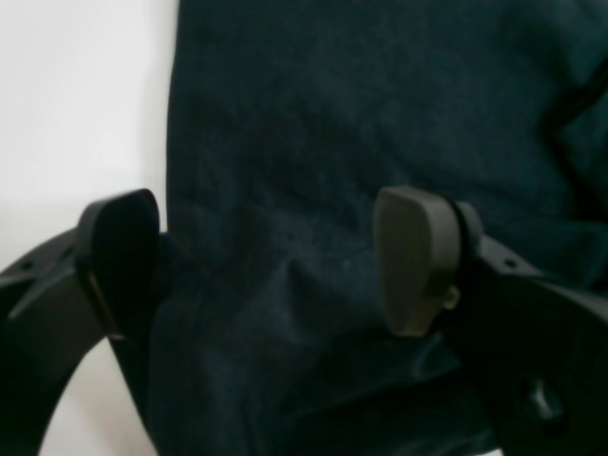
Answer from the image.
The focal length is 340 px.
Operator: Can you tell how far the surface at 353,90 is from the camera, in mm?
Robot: 183
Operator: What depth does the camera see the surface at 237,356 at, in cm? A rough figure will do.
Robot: 16
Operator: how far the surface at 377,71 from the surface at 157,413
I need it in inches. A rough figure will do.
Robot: 8
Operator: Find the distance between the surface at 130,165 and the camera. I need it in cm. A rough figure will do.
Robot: 18
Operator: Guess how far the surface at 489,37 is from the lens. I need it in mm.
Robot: 188
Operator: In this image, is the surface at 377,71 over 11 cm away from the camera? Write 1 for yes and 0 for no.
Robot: 1
